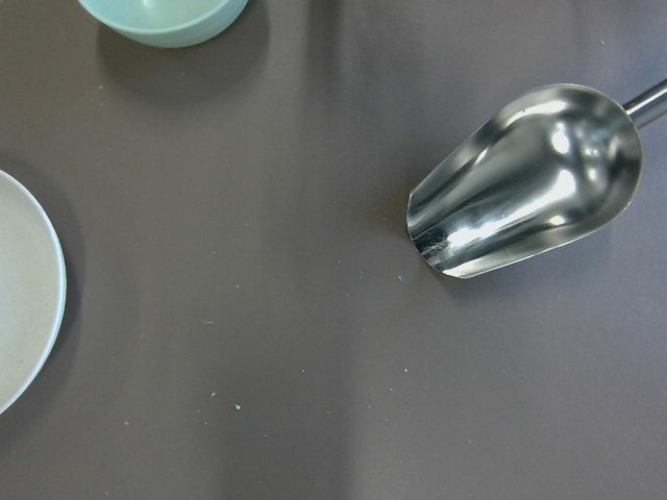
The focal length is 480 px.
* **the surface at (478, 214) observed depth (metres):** 0.32
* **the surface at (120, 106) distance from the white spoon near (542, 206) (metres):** not in the image
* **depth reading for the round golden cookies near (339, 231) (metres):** not in view
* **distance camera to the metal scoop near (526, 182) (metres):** 0.31
